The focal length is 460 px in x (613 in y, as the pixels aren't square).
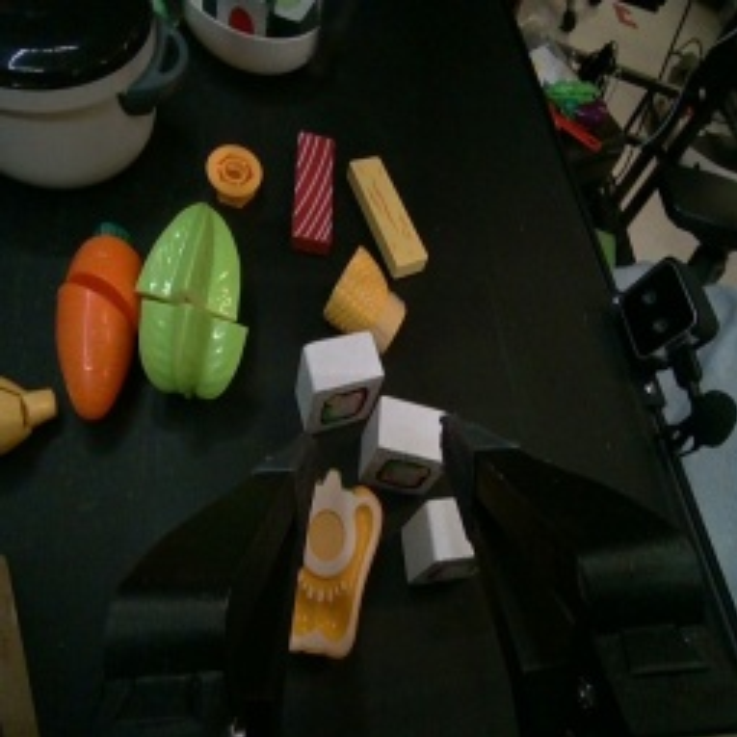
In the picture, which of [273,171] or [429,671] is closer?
[429,671]

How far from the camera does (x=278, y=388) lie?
26.4 cm

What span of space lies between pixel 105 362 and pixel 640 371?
0.365 metres

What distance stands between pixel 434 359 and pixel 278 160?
15.8 cm

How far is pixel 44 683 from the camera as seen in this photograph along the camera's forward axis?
187 millimetres

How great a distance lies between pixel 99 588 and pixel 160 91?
0.200 meters

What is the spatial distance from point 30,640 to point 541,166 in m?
0.442

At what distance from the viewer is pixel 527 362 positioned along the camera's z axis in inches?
12.73

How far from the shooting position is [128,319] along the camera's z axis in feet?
0.743

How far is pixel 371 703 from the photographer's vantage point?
0.215 meters

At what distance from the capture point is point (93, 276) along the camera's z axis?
220 millimetres

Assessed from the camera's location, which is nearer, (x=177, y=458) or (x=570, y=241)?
(x=177, y=458)

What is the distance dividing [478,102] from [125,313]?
1.137 feet

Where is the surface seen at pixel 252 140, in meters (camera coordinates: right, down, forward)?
(-0.085, -0.126, 0.332)

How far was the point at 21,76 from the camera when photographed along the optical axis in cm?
21.2

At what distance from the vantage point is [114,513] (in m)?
0.217

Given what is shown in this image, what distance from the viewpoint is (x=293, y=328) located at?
28.2cm

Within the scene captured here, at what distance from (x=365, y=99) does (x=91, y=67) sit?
0.217 meters

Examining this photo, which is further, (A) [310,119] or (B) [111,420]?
(A) [310,119]

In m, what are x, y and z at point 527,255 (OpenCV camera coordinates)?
(0.129, -0.069, 0.367)

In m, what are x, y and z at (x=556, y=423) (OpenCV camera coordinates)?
(0.129, 0.028, 0.310)
